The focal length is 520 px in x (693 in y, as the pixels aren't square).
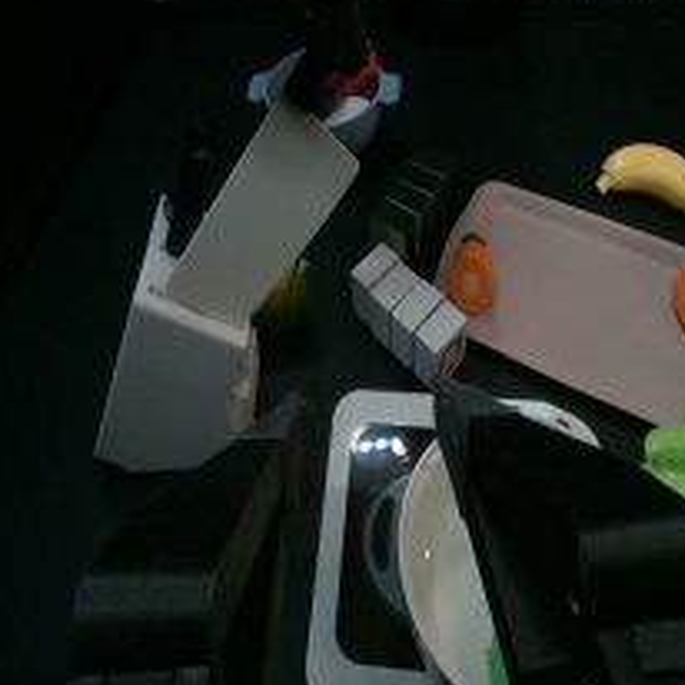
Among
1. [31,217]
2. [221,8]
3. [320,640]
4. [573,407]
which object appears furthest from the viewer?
[221,8]

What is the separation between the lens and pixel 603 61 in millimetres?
673

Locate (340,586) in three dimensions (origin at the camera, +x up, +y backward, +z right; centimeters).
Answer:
(-11.4, -32.7, -0.1)

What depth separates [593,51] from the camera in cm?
68.7

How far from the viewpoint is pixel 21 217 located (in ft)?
1.83

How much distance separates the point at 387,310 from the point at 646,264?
0.26m

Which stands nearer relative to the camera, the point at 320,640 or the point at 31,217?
the point at 320,640

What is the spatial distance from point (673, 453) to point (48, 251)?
0.59 meters

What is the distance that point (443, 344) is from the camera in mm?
404

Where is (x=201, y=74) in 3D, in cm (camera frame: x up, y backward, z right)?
(27.9, -72.2, -19.6)

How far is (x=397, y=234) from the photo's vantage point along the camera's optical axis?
1.543 feet

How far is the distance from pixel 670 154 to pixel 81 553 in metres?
0.60

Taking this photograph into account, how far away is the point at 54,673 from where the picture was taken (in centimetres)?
34.4

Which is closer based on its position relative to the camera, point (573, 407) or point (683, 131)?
point (573, 407)

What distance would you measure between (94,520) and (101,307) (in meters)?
0.18

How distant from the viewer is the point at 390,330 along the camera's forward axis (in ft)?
1.42

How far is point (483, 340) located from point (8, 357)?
431 millimetres

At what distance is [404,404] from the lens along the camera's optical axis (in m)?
0.38

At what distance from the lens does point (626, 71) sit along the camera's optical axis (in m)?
0.66

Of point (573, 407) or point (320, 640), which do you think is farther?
point (573, 407)

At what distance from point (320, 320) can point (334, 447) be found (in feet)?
0.42

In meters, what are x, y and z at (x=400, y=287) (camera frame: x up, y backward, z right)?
(0.034, -0.431, 0.048)

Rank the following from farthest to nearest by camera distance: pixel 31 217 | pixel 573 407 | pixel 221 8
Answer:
pixel 221 8 → pixel 31 217 → pixel 573 407
